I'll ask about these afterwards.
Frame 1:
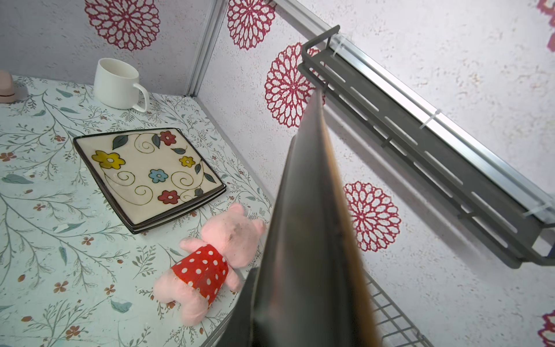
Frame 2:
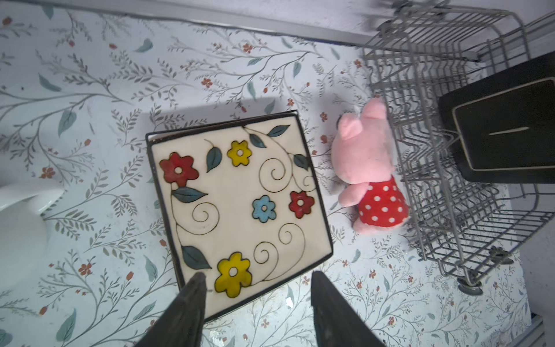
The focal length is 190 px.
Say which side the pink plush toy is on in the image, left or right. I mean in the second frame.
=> Right
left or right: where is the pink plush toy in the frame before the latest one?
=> Left
